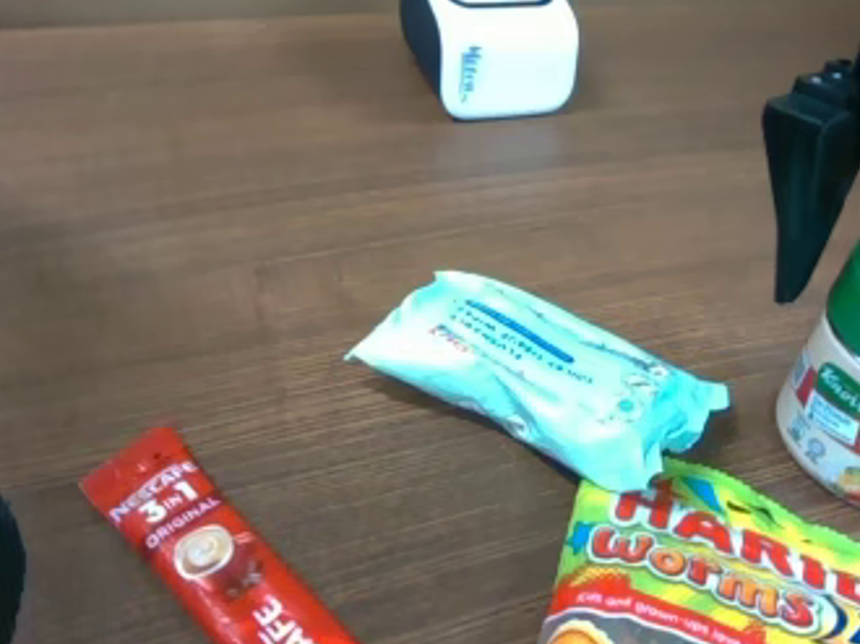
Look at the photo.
(1) How far should you strafe to line up with the light blue packet? Report lengths in mm.
Solution: right by 16 millimetres
(2) To center the red sachet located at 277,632 on the gripper's axis, what sideways and vertical motion is required? Report lengths in mm.
Solution: left by 50 millimetres and down by 137 millimetres
(3) Estimate the left/right move needed to align the gripper with the colourful candy bag located at 710,595. Report lengths in mm.
Solution: right by 74 millimetres
